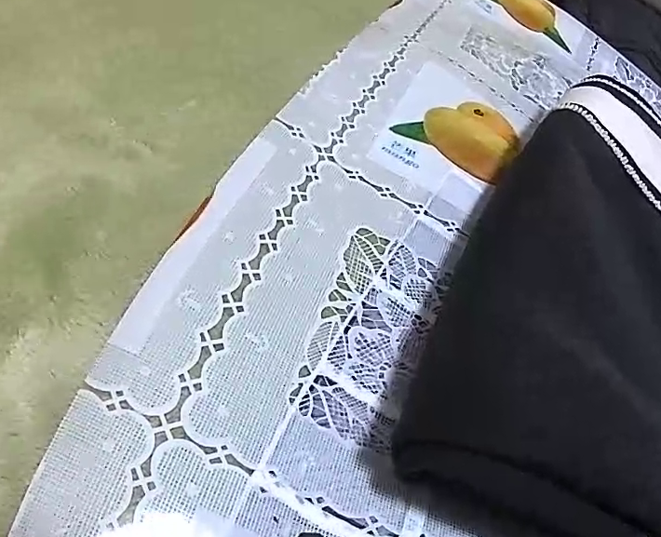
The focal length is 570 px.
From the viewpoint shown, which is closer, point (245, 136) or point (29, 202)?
point (29, 202)

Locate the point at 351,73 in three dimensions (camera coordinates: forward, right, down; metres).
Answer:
(0.252, 0.006, -0.089)

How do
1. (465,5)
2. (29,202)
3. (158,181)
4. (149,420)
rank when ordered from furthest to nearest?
(465,5), (158,181), (29,202), (149,420)

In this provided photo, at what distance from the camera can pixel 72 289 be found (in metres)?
0.14

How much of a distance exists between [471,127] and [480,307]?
130 millimetres

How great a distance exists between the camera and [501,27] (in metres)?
0.38

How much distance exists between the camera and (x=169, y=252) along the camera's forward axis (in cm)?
15.4

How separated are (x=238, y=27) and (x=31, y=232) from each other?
143 mm

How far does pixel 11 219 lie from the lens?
0.14 metres

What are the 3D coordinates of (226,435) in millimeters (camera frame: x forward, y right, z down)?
(126, -25, 37)

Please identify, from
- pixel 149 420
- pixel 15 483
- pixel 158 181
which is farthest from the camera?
pixel 158 181

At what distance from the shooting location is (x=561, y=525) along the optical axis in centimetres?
12.2

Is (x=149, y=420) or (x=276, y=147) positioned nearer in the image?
(x=149, y=420)

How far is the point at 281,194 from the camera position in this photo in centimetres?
18.6

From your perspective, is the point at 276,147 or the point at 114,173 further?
the point at 276,147

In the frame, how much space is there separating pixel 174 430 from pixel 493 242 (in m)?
0.12

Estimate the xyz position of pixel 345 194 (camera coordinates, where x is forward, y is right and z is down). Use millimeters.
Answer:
(198, 5, -25)

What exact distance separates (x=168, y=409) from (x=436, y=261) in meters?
0.11

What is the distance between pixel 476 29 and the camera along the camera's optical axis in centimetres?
35.1

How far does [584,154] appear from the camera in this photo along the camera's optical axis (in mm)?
235

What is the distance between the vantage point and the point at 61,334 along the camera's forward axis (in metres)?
0.13

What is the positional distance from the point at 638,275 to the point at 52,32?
250 millimetres

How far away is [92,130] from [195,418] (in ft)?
0.33
